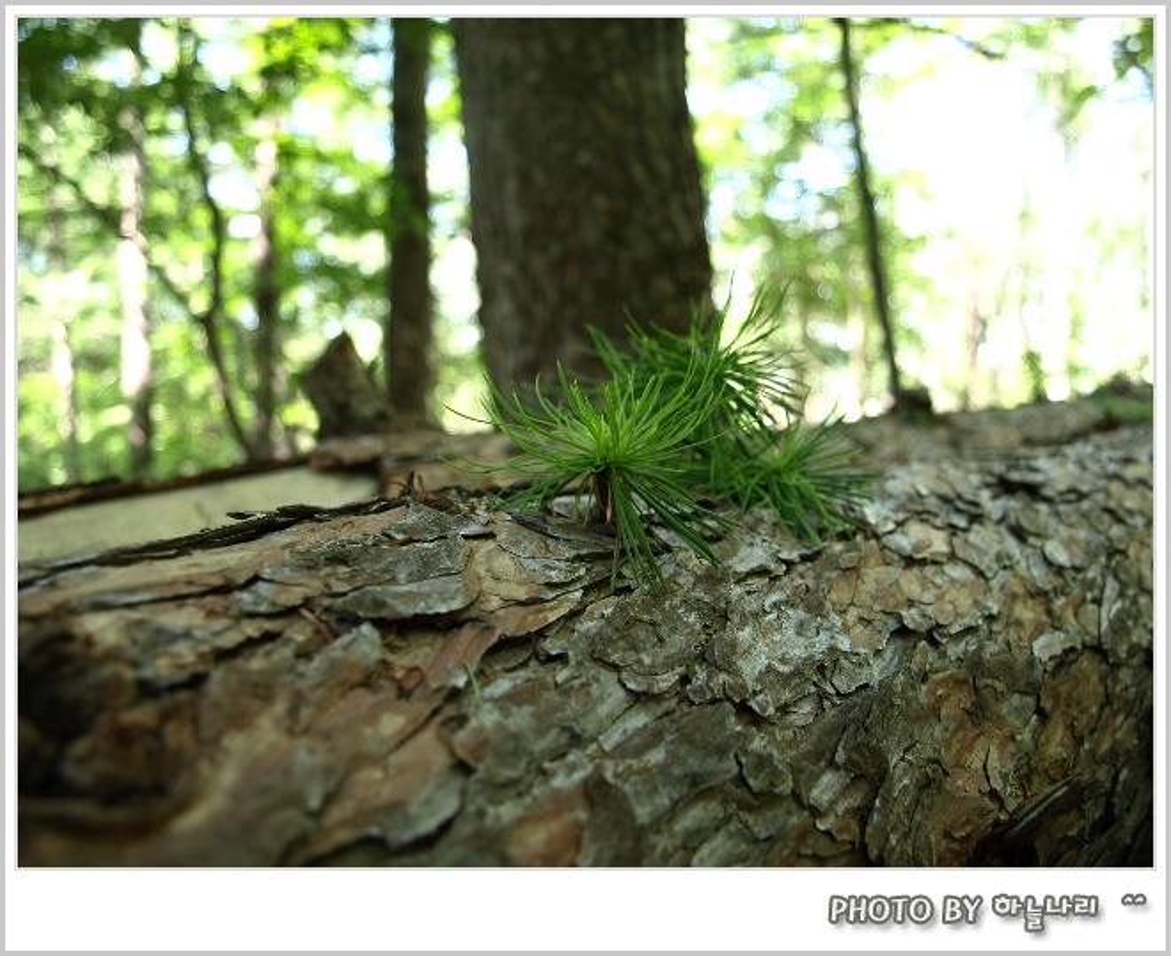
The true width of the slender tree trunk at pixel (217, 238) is 0.04 meters.
